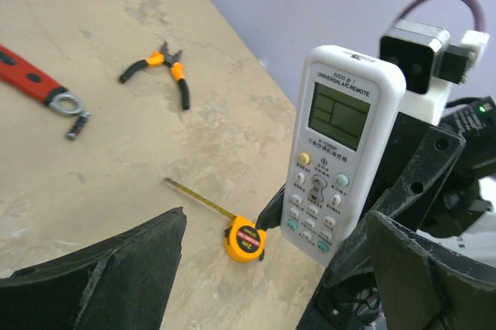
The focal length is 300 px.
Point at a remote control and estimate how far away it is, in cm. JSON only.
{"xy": [339, 151], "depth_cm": 14.7}
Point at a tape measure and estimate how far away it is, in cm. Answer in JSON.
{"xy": [244, 241], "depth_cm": 41.3}
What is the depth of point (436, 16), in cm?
56.1
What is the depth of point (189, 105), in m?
0.470
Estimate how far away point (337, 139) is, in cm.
14.6
